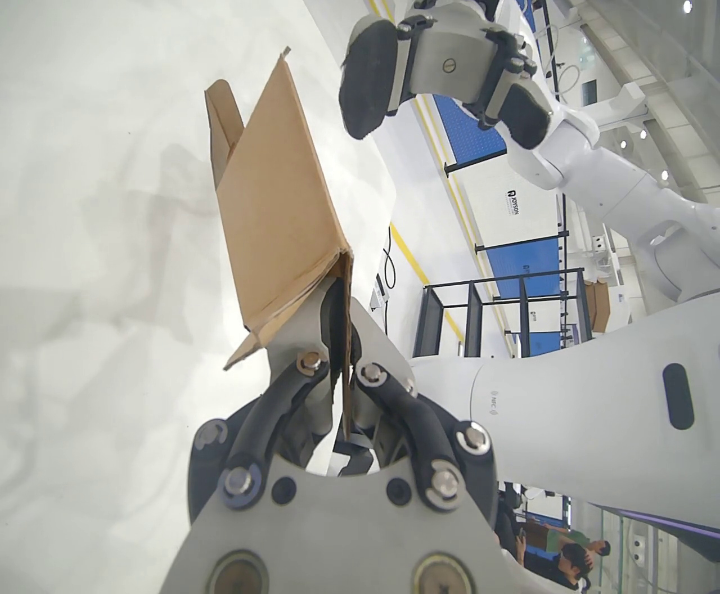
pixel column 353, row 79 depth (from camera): 15.9 centimetres
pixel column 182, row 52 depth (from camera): 25.6 centimetres
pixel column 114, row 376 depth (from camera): 20.0 centimetres
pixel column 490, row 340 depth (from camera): 372.7 centimetres
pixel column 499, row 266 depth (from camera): 383.5 centimetres
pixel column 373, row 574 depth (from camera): 4.5 centimetres
